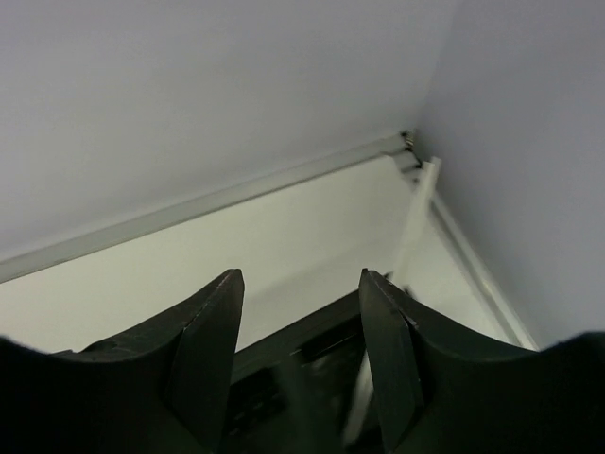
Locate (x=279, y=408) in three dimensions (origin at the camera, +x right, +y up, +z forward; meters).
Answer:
(-0.012, -0.112, 0.228)

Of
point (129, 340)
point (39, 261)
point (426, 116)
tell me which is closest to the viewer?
point (129, 340)

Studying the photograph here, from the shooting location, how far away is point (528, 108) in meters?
0.310

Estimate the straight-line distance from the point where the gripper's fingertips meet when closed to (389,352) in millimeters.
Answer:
59

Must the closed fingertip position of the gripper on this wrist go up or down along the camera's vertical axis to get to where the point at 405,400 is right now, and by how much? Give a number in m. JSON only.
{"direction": "down", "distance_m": 0.018}

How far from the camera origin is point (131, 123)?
0.329 metres

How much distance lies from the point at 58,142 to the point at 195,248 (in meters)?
0.162

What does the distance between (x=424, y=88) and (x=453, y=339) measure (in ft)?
1.369

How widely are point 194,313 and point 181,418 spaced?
0.026 m

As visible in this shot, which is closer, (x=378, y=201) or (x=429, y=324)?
(x=429, y=324)

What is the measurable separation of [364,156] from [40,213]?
0.371 metres

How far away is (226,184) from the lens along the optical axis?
17.80 inches

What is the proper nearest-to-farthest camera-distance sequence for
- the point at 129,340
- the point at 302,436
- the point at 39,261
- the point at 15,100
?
the point at 129,340
the point at 302,436
the point at 15,100
the point at 39,261

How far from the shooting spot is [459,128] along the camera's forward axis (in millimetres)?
405

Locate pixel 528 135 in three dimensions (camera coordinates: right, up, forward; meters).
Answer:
(0.199, 0.078, 0.319)

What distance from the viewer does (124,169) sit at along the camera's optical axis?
1.221 ft

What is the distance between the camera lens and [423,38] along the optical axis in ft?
1.205

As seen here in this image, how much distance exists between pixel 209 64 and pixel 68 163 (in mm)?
161

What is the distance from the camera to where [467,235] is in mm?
446

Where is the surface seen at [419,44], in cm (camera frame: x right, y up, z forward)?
(12.1, 18.2, 37.3)

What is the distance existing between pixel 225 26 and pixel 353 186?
22.5cm

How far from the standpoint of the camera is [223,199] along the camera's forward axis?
1.462 feet

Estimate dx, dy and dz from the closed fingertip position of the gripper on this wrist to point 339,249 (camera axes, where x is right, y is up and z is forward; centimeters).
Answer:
(4.4, -0.5, 25.5)

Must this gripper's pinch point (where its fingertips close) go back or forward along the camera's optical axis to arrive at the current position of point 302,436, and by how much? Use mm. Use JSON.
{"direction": "forward", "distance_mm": 63}

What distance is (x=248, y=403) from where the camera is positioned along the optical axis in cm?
24.0

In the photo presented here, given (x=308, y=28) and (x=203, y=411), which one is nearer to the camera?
(x=203, y=411)

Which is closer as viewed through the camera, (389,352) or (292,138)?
(389,352)
